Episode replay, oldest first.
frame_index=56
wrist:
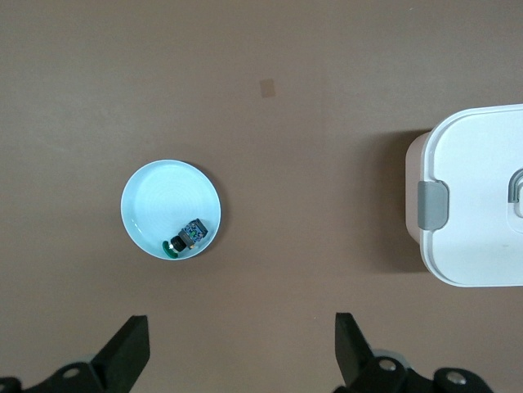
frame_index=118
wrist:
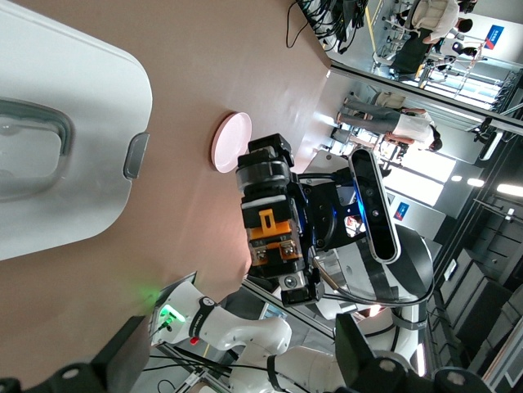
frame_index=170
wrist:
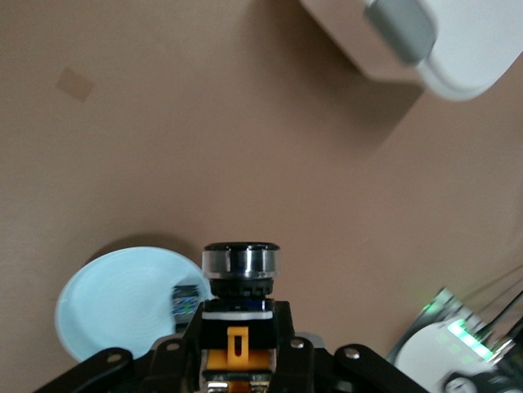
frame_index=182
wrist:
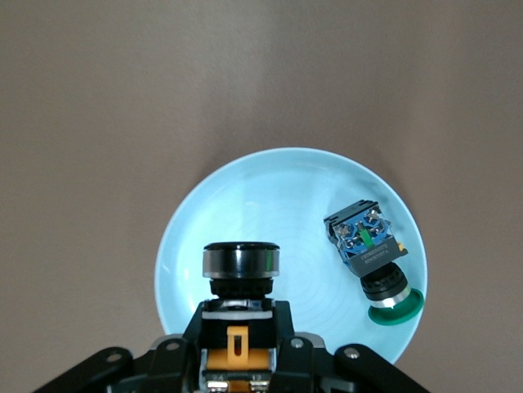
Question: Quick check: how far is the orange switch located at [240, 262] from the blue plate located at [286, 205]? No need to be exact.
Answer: 10 cm

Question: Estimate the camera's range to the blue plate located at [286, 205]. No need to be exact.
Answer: 22 cm

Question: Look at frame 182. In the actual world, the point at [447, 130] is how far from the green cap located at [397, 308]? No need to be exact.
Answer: 13 cm

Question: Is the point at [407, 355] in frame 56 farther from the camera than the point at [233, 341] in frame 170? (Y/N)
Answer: Y

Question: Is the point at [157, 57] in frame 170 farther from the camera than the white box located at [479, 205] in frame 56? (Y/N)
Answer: N

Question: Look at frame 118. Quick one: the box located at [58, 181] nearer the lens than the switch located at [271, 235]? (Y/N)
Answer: N

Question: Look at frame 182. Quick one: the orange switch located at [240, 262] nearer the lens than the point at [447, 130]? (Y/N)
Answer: Y

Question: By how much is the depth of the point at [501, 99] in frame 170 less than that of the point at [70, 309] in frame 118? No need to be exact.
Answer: 16 cm

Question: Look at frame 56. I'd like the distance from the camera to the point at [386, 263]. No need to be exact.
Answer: 58 cm

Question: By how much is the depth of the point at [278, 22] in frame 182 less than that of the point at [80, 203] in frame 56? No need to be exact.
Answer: 39 cm

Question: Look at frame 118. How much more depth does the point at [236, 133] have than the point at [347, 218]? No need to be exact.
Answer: 58 cm

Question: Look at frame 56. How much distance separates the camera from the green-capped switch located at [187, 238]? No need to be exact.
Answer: 57 cm

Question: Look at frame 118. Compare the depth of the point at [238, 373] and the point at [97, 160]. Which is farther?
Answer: The point at [238, 373]

